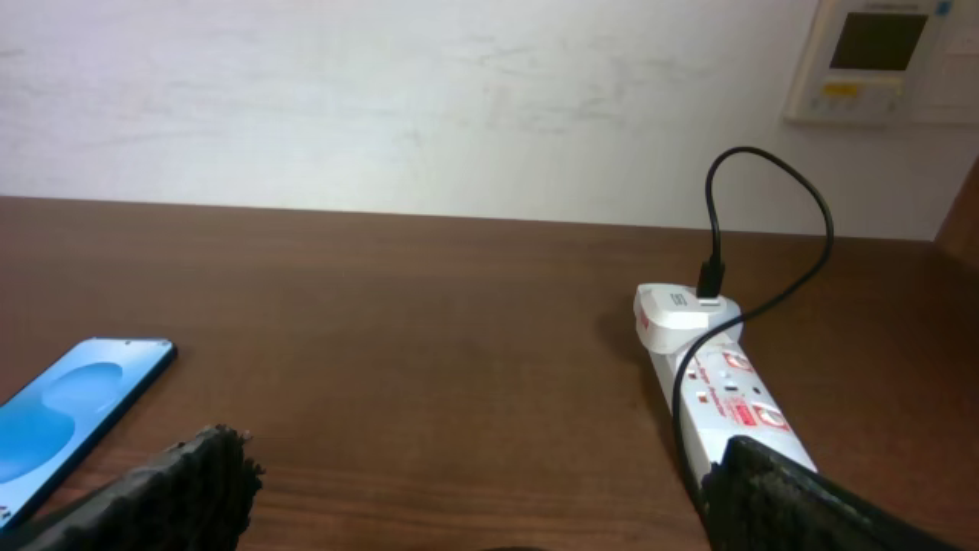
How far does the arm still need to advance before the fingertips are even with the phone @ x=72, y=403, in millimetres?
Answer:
It's 179 mm.
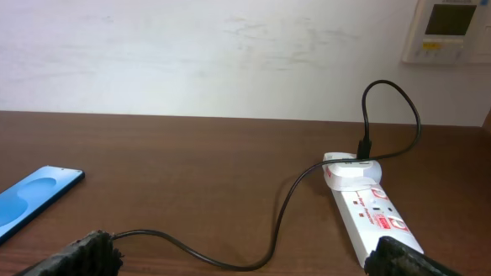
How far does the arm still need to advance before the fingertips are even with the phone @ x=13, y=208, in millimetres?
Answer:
It's 199 mm.
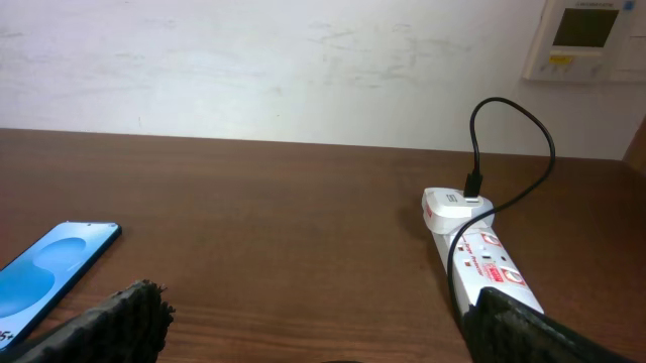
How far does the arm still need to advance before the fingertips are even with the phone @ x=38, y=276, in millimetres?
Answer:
It's 165 mm.
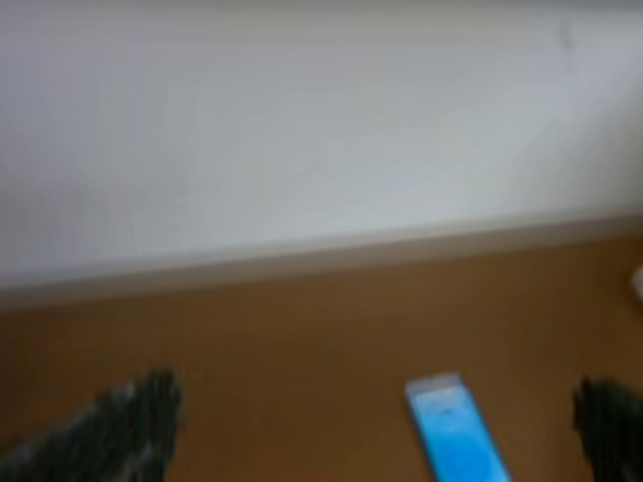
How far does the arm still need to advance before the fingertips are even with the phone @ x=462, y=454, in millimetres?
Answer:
It's 255 mm.
